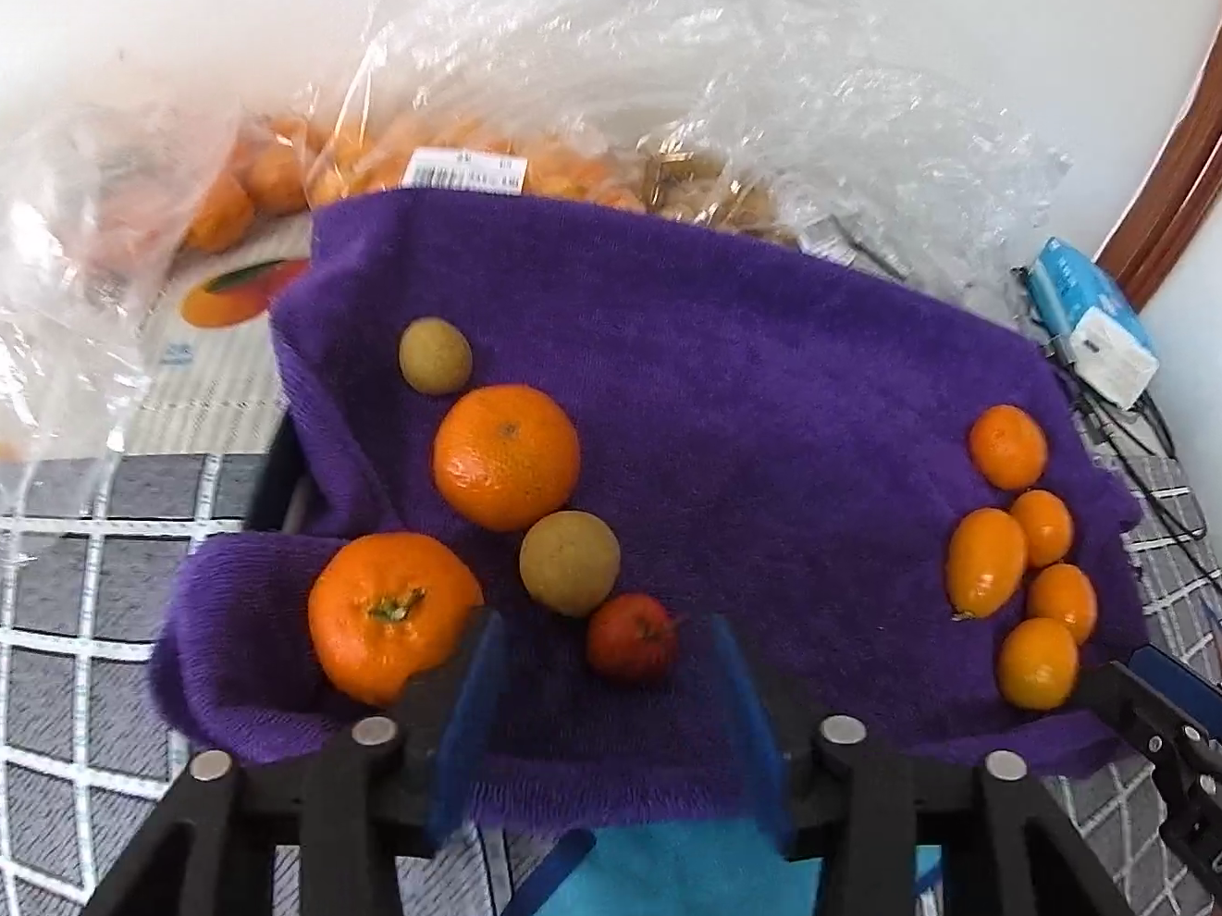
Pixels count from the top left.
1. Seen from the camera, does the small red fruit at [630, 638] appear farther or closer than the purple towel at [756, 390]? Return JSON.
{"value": "closer"}
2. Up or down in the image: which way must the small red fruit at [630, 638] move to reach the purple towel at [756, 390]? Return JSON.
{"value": "up"}
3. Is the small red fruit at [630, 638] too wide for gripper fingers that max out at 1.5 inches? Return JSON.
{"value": false}
